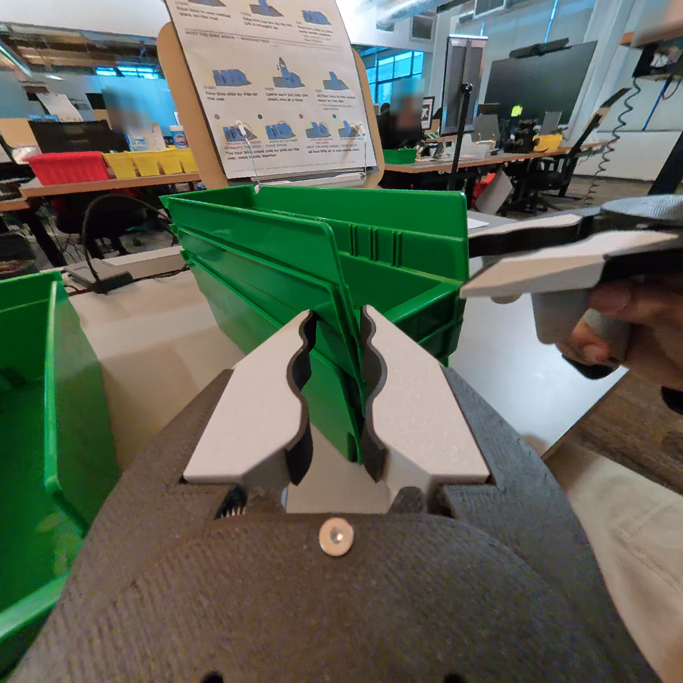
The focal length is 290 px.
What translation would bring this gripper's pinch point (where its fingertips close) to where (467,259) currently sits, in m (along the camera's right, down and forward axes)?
(0.079, -0.037, 0.026)

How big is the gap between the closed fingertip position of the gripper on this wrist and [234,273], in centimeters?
11.7

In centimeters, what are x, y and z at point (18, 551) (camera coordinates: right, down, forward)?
(-20.0, 13.0, 17.7)

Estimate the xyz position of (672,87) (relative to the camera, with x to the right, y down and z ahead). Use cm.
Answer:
(512.4, -392.5, 443.1)

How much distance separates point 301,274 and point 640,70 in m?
2.172

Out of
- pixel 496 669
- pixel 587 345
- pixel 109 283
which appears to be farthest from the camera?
pixel 109 283

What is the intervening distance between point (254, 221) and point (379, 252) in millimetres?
104

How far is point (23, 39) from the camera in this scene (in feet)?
14.921

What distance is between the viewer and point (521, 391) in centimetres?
27.7

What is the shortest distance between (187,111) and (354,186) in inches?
10.63

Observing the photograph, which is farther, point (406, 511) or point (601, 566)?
point (601, 566)

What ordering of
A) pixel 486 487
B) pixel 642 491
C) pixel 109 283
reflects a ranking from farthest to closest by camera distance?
pixel 109 283
pixel 642 491
pixel 486 487

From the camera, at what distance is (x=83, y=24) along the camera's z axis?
4.690 m

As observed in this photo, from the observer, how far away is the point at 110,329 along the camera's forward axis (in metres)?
0.385

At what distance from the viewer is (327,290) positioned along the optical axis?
0.426 feet

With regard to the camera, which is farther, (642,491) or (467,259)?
(642,491)

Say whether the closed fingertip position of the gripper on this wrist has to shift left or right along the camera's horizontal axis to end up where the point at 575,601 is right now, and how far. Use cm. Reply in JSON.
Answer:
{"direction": "right", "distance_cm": 3.8}

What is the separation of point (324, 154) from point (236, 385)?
1.698ft

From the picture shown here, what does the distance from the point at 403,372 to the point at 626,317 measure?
0.169 meters

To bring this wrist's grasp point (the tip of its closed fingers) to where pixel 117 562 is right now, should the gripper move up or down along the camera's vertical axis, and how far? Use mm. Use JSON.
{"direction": "down", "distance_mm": 53}

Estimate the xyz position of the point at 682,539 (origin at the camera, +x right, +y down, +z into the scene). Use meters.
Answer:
(0.281, 0.163, 0.236)

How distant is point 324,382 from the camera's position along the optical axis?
0.570 ft

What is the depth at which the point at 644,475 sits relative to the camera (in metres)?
0.937

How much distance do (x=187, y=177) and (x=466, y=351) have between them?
170.5cm

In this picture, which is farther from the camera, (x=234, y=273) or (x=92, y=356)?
(x=92, y=356)

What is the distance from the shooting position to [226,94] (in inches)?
16.15

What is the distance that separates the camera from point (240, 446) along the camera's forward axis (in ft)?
0.229
